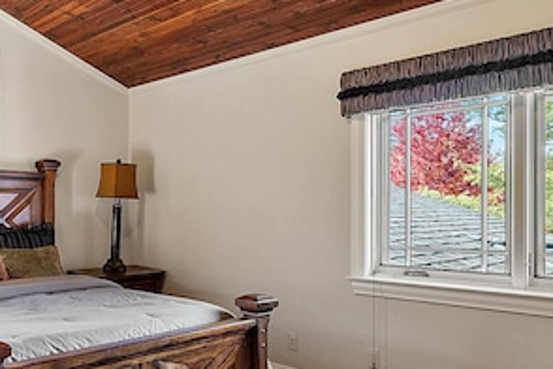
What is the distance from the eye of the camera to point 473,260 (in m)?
3.43

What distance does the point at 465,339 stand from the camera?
3.30 metres

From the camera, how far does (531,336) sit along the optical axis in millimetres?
3123

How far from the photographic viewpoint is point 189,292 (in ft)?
15.0

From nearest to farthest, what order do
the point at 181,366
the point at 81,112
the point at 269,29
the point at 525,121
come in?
the point at 181,366 < the point at 525,121 < the point at 269,29 < the point at 81,112

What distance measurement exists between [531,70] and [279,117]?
5.02ft

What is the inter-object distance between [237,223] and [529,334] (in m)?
1.98

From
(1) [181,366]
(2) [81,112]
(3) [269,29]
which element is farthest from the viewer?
(2) [81,112]

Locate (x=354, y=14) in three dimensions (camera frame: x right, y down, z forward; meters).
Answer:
(0.42, -1.00, 3.63)

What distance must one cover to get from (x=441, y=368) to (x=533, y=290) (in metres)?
0.64

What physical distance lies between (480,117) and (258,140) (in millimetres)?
1415

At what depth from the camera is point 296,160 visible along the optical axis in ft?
13.0

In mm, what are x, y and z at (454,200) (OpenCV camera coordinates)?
(974, 107, 3514)

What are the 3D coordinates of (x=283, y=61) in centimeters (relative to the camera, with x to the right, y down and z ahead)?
(1, -84, 404)

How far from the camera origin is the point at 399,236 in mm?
3687

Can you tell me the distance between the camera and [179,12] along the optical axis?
3.79 m

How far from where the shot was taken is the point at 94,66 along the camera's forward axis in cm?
474

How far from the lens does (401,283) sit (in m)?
3.49

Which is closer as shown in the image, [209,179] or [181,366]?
[181,366]

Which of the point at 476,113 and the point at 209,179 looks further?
the point at 209,179

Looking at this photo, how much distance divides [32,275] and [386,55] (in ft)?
8.64

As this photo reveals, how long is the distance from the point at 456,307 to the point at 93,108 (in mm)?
3211

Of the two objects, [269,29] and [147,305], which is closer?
[147,305]
